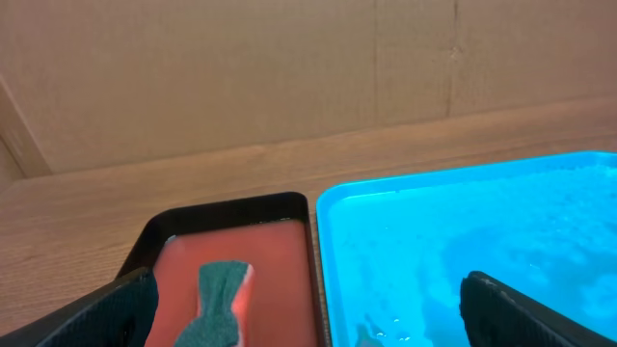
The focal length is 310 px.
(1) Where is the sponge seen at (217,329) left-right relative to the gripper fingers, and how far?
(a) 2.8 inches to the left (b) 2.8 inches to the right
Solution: (a)
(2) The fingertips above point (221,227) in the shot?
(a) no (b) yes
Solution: (a)
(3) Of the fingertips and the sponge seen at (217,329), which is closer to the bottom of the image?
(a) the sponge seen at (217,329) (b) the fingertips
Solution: (a)
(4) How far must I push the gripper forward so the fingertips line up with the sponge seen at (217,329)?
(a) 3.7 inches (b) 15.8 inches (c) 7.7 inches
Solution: (a)
